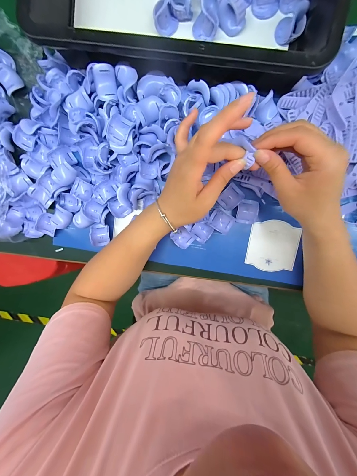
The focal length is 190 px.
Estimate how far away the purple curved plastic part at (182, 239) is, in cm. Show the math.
Opposite edges: (171, 232), (187, 247)
Real size: about 3.6 cm
Size in pixels = sqrt((187 - 171)^2 + (247 - 232)^2) = 22 px
Distance from the camera = focal length * real size / size in pixels = 190 * 3.6 / 22 = 31.1 cm
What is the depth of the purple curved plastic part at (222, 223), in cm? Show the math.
Opposite edges: (210, 215), (230, 227)
Real size: about 3.8 cm
Size in pixels = sqrt((230 - 210)^2 + (227 - 215)^2) = 23 px
Distance from the camera = focal length * real size / size in pixels = 190 * 3.8 / 23 = 31.4 cm
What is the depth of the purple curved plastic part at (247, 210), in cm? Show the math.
Opposite edges: (250, 199), (245, 223)
Real size: about 3.8 cm
Size in pixels = sqrt((250 - 245)^2 + (223 - 199)^2) = 25 px
Distance from the camera = focal length * real size / size in pixels = 190 * 3.8 / 25 = 28.9 cm
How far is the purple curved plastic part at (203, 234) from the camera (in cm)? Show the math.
Opposite edges: (193, 225), (209, 237)
Real size: about 3.3 cm
Size in pixels = sqrt((209 - 193)^2 + (237 - 225)^2) = 20 px
Distance from the camera = focal length * real size / size in pixels = 190 * 3.3 / 20 = 31.4 cm
